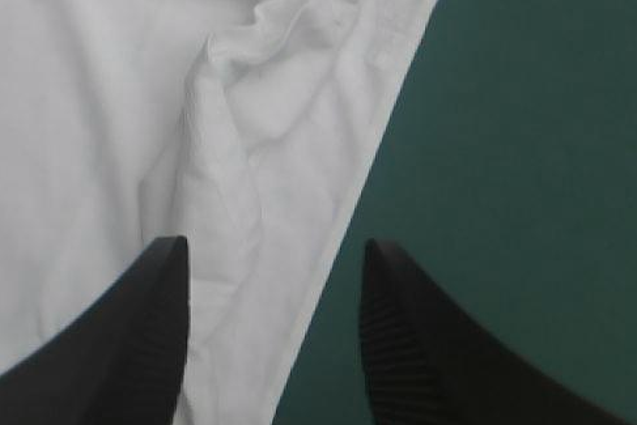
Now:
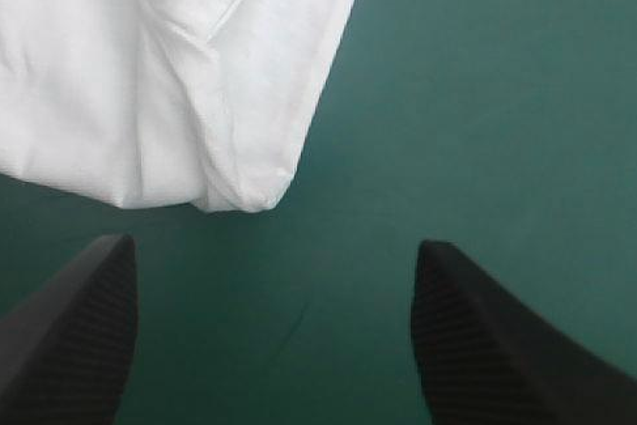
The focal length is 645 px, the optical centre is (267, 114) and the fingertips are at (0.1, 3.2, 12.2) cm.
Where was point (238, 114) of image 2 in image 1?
[224, 386]
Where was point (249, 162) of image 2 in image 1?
out of view
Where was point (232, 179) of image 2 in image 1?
out of view
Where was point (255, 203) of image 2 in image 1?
out of view
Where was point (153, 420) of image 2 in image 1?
out of view
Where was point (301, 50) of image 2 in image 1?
[277, 332]
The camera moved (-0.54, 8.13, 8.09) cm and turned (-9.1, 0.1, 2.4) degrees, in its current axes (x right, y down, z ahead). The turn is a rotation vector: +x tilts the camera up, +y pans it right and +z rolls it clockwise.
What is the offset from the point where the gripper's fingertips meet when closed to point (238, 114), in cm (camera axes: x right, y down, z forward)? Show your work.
Match in image 1: (224, 386)
Lens distortion: small
Corrected for the turn = (224, 386) rotated by (9.1, -0.1, -2.4) degrees = (234, 274)
Disparity in y = 274 - 114 = 160 px
Pixels from centre = 274 - 114 = 160 px
Depth = (focal length · move down - pixels from centre · move ahead) / disparity = (645 · 8.13 - 160 · 8.09) / 160 = (5243.85 - 1294.4) / 160 = 3949.45 / 160 = 24.7 cm
Right of the camera = (x - centre x) · depth / focal length = (238 - 267) · 24.7 / 645 = -1.1 cm
Down from the camera = (y - centre y) · depth / focal length = (114 - 114) · 24.7 / 645 = 0.0 cm
From the fingertips = (right, down, depth) - fingertips = (-1.1, 0.0, 24.7) - (0.1, 3.2, 12.2) = (-1.2, -3.2, 12.5) cm
Between the fingers? no
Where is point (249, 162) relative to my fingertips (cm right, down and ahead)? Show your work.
Match in image 1: out of view, so can't triangulate
Depth by eye ≈ 25.2 cm
Right of the camera = (x - centre x) · depth / focal length = (249 - 267) · 25.2 / 645 = -0.7 cm
Down from the camera = (y - centre y) · depth / focal length = (162 - 114) · 25.2 / 645 = 1.9 cm
From the fingertips = (right, down, depth) - fingertips = (-0.7, 1.9, 25.2) - (0.1, 3.2, 12.2) = (-0.8, -1.3, 13.0) cm
Between the fingers? no
